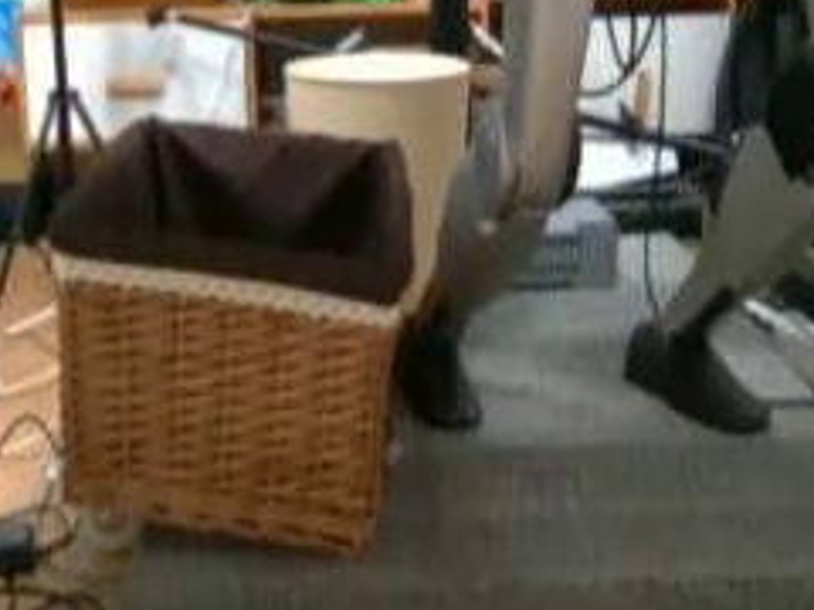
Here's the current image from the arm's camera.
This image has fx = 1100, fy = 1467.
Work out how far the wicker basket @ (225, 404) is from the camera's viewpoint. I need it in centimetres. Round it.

99 cm.

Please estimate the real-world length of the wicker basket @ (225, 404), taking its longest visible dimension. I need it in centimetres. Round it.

29 cm.

